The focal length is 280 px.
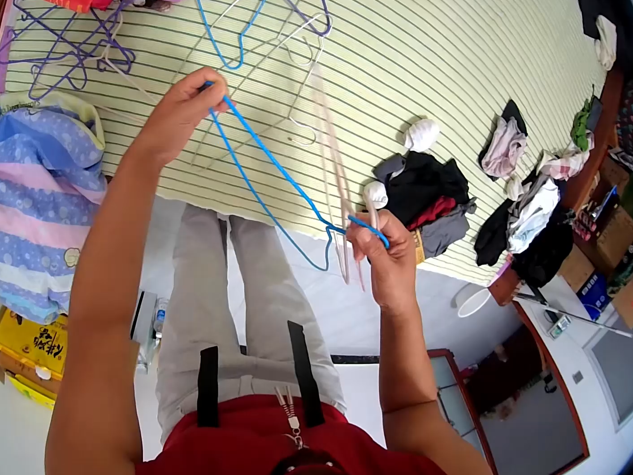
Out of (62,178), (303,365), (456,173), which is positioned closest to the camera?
(303,365)

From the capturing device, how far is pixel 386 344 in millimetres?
358

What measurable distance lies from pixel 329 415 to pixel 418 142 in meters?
0.58

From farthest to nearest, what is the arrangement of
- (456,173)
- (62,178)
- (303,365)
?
(456,173) → (62,178) → (303,365)

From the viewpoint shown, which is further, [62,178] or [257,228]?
[257,228]

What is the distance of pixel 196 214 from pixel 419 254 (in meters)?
0.69

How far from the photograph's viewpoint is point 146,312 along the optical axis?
3.567 feet

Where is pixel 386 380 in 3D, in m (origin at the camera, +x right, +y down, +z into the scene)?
(0.111, 0.216, 0.367)

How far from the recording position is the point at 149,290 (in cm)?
118.6

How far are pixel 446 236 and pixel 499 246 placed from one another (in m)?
0.38

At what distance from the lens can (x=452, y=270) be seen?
1.05m

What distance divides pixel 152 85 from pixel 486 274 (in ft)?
4.88

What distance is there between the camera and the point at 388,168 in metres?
0.66

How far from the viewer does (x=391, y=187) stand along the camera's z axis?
685mm

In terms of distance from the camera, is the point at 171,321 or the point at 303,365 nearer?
the point at 303,365

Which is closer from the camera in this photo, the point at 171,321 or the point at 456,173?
the point at 171,321

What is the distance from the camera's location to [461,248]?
0.97m

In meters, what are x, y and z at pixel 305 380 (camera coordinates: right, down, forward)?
(-0.011, 0.207, 0.361)

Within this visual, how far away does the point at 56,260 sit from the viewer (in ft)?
1.54

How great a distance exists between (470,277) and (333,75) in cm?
109.8

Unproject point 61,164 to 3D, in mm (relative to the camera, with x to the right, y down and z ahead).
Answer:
(-645, -176, 458)

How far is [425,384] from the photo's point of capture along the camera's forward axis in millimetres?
343

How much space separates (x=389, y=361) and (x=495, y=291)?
119.7 cm
